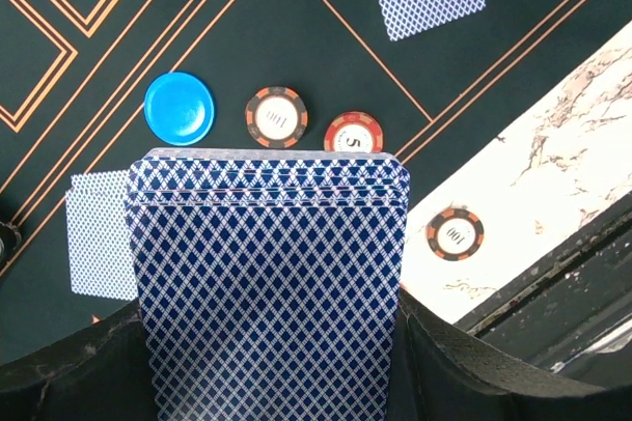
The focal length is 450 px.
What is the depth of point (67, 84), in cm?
31.8
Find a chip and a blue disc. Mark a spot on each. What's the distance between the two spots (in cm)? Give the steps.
Chip: pixel (275, 107), depth ≈ 29.1 cm
Blue disc: pixel (177, 104), depth ≈ 31.2 cm
Offset in the image plane ≈ 7.0 cm
Depth offset = 31.2 − 29.1 = 2.1 cm
Straight-line distance = √(offset in the image plane² + depth offset²) = √(7.0² + 2.1²) = 7.3 cm
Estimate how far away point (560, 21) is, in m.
0.284
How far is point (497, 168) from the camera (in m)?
0.317
